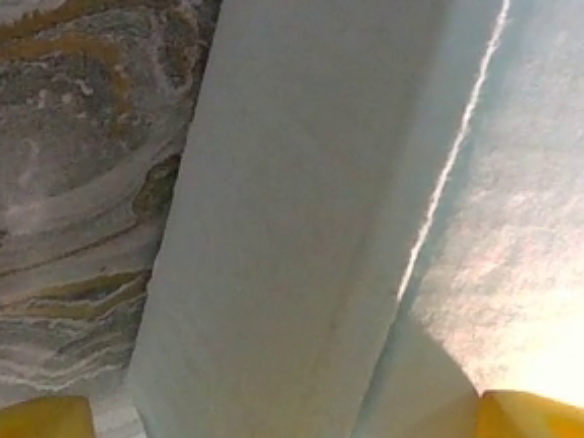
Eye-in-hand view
Depth reading at point column 410, row 408?
(1) 2.1 inches
(2) 3.5 inches
(3) 9.8 inches
(4) 5.9 inches
Answer:
2
Give me the direct distance from point column 78, row 9 to point column 410, row 408.
(1) 9.4 inches
(2) 2.3 inches
(3) 5.9 inches
(4) 3.7 inches
Answer:
2
i need the depth for point column 428, row 305
(1) 3.2 inches
(2) 2.2 inches
(3) 4.9 inches
Answer:
1
Is point column 461, row 33 or is point column 78, row 9 the farther one from the camera?
(1) point column 461, row 33
(2) point column 78, row 9
Answer:
2
What's the camera depth reading for point column 400, row 398?
(1) 0.7 inches
(2) 1.6 inches
(3) 7.6 inches
(4) 3.5 inches
Answer:
4
